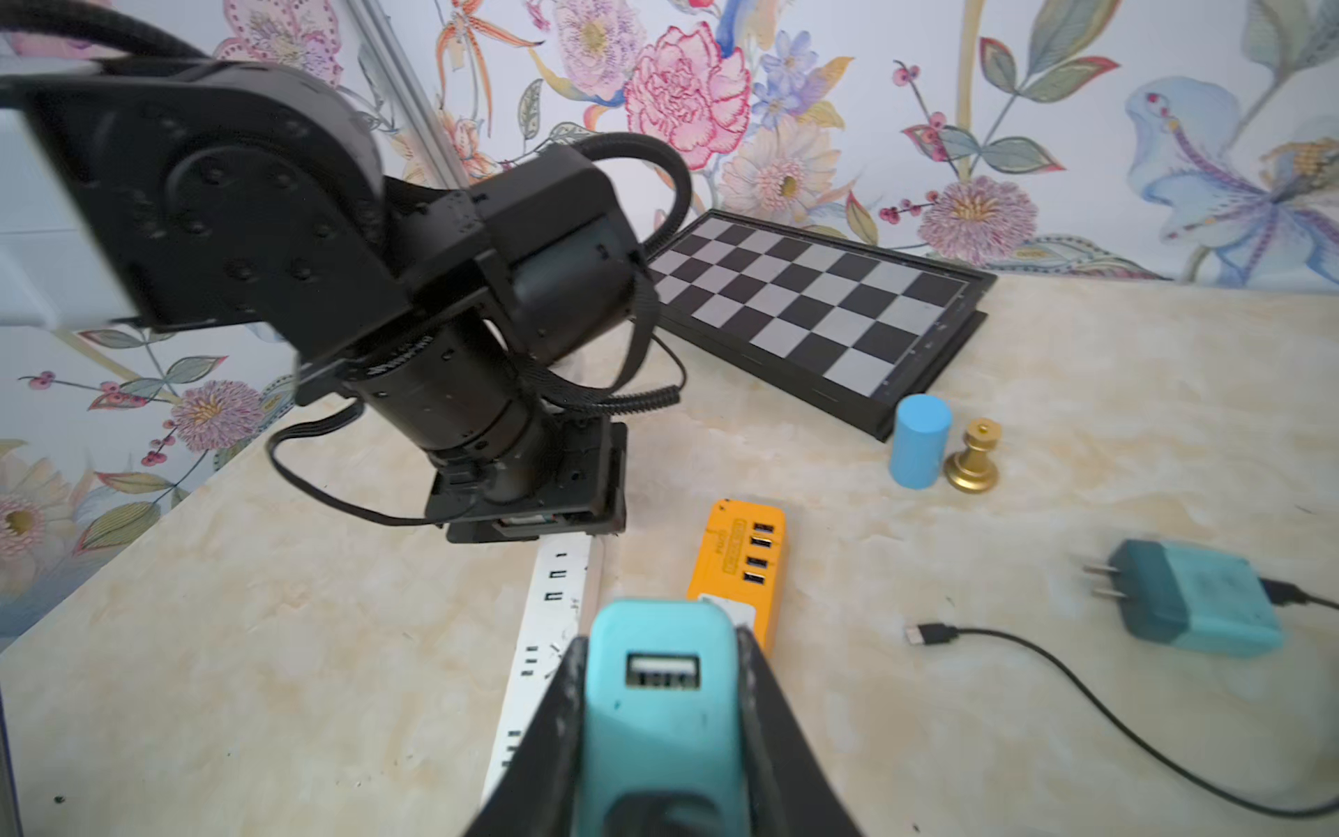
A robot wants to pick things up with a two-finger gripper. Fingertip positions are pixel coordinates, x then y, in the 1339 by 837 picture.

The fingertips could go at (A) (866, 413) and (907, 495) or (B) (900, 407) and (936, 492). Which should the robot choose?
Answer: B

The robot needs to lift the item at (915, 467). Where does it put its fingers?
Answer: [[875, 438], [964, 455]]

